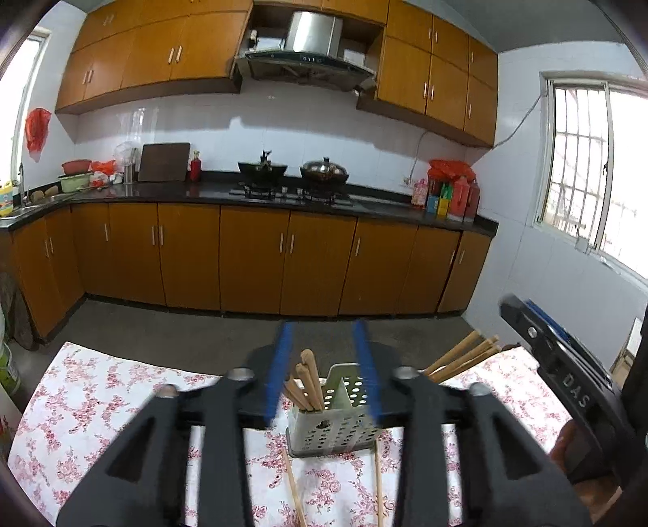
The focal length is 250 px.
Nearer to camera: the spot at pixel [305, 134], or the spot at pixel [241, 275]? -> the spot at pixel [241, 275]
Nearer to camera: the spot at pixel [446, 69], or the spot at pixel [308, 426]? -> the spot at pixel [308, 426]
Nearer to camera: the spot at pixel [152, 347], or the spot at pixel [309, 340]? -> the spot at pixel [152, 347]
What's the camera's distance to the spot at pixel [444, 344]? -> approx. 5.1 ft
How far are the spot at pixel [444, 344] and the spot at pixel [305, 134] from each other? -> approx. 5.9 ft
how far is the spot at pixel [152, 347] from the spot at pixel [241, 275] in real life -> approx. 2.3 ft
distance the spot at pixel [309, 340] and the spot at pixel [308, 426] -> approx. 4.1 ft
